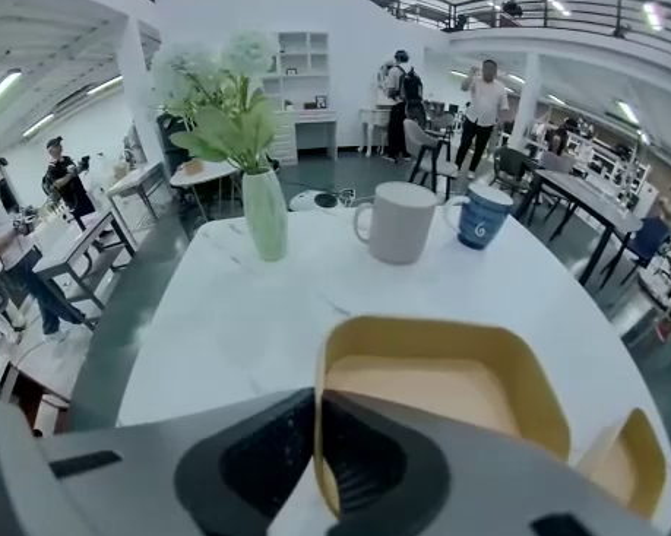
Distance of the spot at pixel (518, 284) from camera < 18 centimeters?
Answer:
No
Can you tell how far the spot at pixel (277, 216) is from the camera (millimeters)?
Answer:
271 millimeters or so.
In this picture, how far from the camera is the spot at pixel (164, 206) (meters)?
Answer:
The camera is 2.317 meters from the spot at pixel (164, 206).
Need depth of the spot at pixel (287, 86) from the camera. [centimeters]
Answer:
Depth: 266.1 centimeters.
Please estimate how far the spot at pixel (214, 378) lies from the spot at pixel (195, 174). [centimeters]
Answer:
Somewhere around 114.3 centimeters.
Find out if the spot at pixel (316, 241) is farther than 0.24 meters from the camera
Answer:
Yes
